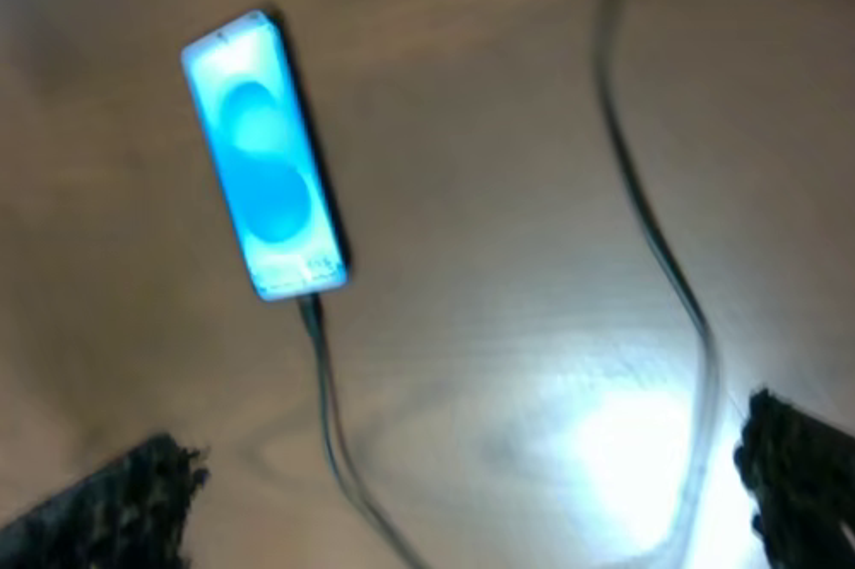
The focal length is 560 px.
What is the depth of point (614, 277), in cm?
27.1
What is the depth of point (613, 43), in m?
0.249
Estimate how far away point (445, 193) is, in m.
0.296
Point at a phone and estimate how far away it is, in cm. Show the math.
Position in the image: (236, 65)
Edges: (226, 24), (307, 292)
Span in pixels = sqrt((307 - 226)^2 + (292 - 24)^2) = 280 px
True span: about 16.5 cm
Distance from the camera = focal length * true span / span in pixels = 560 * 16.5 / 280 = 33.0 cm
